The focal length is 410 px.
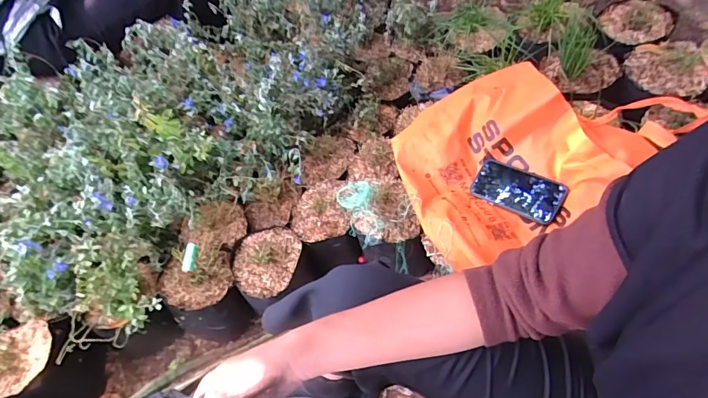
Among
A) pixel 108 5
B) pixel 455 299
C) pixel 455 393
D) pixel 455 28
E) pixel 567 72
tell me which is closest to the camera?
pixel 455 299

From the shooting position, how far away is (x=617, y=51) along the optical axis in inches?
32.99

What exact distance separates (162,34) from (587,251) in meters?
1.111

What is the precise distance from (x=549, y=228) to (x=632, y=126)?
0.282 m

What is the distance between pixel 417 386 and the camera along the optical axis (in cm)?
44.2

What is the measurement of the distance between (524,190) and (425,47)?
0.494 metres

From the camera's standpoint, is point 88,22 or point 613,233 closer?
point 613,233

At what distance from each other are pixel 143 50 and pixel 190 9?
6.68 inches

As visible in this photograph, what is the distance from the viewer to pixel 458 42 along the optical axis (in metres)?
0.987

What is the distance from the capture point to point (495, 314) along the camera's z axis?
37.5 cm

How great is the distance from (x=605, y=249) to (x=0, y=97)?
128.8 cm

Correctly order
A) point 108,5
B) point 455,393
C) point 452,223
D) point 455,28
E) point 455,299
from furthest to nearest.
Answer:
point 108,5, point 455,28, point 452,223, point 455,393, point 455,299

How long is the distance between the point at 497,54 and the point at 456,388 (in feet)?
2.427

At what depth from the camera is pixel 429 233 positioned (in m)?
0.693

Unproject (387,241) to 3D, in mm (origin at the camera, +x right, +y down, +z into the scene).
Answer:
(63, 80, 774)

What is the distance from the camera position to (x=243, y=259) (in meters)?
0.827

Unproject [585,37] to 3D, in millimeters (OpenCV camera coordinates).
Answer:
(458, -319, 813)

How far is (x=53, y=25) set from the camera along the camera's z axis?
3.547ft

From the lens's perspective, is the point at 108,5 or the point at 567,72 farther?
the point at 108,5

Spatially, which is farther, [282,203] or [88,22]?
[88,22]

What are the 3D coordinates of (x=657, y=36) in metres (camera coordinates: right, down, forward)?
(0.616, -0.329, 0.836)

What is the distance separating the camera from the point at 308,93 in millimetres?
880

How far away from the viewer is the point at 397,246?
77.3 centimetres
